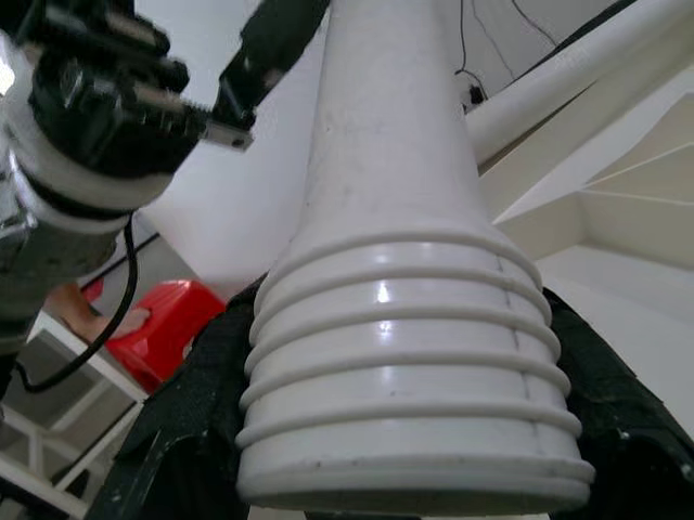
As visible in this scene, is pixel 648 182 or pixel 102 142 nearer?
pixel 102 142

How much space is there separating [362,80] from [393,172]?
0.086ft

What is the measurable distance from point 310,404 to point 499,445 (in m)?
0.02

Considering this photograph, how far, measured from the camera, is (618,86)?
1.012 feet

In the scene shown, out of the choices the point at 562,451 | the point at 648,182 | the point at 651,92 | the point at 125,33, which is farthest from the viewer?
the point at 651,92

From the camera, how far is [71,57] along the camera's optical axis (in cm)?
13.4

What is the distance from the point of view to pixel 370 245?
0.199 ft

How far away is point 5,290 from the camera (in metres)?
0.21

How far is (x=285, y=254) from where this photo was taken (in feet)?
0.23

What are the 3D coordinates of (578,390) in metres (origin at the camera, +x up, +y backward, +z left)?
(-0.021, -0.065, -0.035)

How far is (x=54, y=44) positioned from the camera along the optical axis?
130 millimetres

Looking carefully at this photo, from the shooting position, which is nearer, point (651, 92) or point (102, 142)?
point (102, 142)

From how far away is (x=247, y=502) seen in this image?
0.06 metres

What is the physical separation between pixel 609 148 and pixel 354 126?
28.4cm

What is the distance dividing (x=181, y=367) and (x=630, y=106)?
0.36 m

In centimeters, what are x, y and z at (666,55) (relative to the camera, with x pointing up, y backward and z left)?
(14.1, -31.2, -22.7)

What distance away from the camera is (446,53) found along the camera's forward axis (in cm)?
9.7

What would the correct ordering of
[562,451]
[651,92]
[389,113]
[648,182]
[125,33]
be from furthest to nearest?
[651,92] > [648,182] > [125,33] > [389,113] > [562,451]

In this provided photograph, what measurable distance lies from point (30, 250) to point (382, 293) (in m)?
0.19

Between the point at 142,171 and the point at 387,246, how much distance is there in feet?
0.48

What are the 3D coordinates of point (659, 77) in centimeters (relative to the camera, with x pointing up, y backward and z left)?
(12.7, -31.6, -22.6)

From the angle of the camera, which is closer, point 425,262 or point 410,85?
point 425,262

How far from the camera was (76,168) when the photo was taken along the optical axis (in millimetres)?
158
